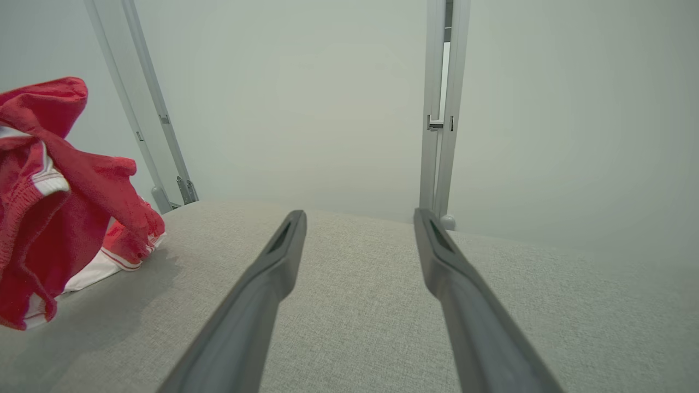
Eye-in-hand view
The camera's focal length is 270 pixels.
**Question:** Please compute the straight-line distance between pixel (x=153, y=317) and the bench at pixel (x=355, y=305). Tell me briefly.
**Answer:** Around 23.7 centimetres, point to point.

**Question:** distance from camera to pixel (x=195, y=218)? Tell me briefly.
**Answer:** It's 53.6 centimetres away.

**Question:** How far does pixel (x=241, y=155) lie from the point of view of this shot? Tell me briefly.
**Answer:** About 95.0 centimetres.

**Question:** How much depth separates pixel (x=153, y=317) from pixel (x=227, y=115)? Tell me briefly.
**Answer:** 59.5 centimetres farther.

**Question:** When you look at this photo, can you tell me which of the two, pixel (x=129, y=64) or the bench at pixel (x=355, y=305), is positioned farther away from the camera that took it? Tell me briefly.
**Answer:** It would be pixel (x=129, y=64).

